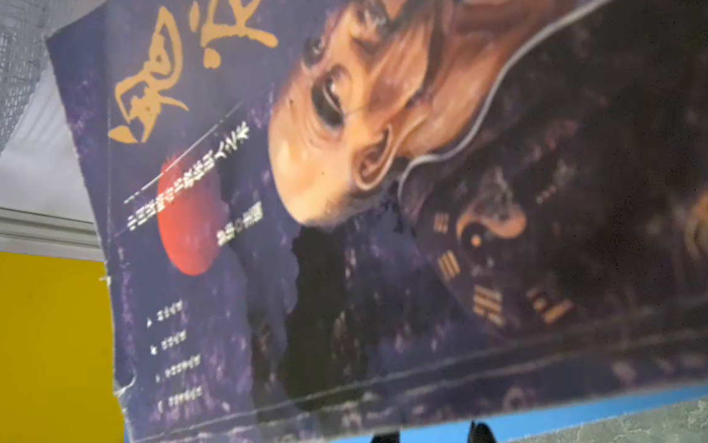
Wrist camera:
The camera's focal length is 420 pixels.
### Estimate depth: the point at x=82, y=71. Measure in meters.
0.172

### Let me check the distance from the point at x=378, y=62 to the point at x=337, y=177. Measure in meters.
0.024

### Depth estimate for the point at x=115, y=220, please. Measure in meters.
0.160

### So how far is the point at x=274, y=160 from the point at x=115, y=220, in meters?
0.082

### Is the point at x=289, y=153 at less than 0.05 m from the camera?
No

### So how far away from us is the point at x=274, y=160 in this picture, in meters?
0.106

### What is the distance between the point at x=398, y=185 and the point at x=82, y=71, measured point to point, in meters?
0.148

